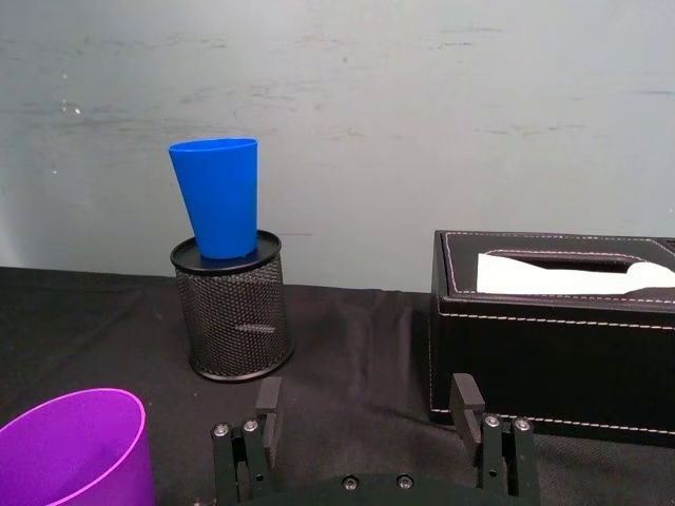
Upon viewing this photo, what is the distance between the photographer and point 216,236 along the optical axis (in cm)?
29.6

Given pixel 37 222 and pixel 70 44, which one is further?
pixel 37 222

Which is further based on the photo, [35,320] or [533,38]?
[533,38]

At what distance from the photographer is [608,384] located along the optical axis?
0.241 meters

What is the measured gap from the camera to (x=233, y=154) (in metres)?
0.273

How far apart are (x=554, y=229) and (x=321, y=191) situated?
1.330 ft

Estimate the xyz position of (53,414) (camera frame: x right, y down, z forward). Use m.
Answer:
(-0.132, 0.075, 0.191)

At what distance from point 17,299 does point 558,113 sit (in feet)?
2.516

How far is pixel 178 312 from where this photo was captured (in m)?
0.424

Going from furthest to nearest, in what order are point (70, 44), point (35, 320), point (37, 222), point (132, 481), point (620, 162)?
point (37, 222) > point (70, 44) > point (620, 162) > point (35, 320) > point (132, 481)

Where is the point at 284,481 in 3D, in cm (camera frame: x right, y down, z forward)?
(-3.1, 13.2, 23.9)

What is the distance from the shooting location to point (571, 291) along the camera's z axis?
24.0 cm

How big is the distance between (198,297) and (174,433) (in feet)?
0.300

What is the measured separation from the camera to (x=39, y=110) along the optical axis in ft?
2.531

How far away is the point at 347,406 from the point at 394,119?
51.0 centimetres

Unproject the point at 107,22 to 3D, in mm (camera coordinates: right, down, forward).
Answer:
(-386, -388, 690)

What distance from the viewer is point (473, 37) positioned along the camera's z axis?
2.006 feet

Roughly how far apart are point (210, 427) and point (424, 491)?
0.701 ft

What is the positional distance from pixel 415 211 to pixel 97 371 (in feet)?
1.777

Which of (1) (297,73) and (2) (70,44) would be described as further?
(2) (70,44)

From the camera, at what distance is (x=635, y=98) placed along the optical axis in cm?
60.7

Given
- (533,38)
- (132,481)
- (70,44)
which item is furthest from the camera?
(70,44)

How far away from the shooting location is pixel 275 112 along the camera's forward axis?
702 millimetres
